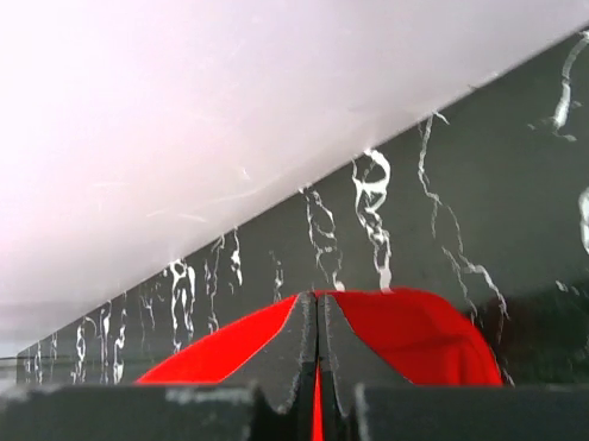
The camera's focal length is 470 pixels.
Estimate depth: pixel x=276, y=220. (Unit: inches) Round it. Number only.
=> 13
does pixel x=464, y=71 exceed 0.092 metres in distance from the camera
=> yes
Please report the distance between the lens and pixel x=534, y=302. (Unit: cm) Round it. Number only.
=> 19
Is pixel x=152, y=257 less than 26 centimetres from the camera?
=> no
